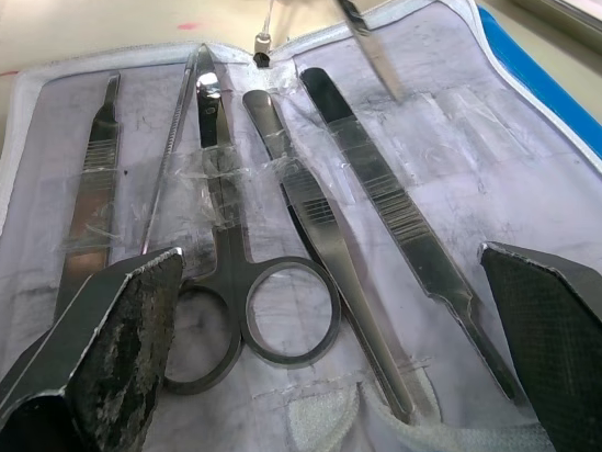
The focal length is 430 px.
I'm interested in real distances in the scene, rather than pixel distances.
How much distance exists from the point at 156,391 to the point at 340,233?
0.057 m

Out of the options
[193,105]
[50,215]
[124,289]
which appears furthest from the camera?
[193,105]

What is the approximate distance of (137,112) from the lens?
0.148 metres

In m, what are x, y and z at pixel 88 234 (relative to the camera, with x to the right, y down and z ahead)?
(-0.057, 0.002, 0.114)

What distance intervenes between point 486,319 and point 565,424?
27 mm

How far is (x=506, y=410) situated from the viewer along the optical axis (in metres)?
0.083

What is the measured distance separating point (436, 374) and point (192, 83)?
0.413 ft

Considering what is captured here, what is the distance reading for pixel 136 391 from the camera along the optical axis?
72 mm

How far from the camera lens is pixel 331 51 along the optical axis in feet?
0.551

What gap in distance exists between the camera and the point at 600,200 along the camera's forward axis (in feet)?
0.357

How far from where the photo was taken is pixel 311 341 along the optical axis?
0.311 ft

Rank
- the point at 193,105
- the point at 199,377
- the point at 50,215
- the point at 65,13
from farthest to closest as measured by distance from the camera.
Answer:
the point at 65,13
the point at 193,105
the point at 50,215
the point at 199,377

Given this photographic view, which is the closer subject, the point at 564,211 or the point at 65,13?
the point at 564,211

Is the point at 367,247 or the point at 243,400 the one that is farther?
the point at 367,247

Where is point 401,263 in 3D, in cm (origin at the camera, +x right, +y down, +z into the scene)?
(2.4, 0.9, 10.5)

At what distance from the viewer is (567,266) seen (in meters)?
0.076

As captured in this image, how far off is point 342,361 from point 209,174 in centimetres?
6.5

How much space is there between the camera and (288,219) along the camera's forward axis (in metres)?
0.116

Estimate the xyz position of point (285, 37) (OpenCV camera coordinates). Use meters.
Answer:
(-0.007, -0.079, 0.180)

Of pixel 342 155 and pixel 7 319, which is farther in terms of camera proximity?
pixel 342 155

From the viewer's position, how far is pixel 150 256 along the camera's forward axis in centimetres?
9.6

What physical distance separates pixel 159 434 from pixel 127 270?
0.113 ft
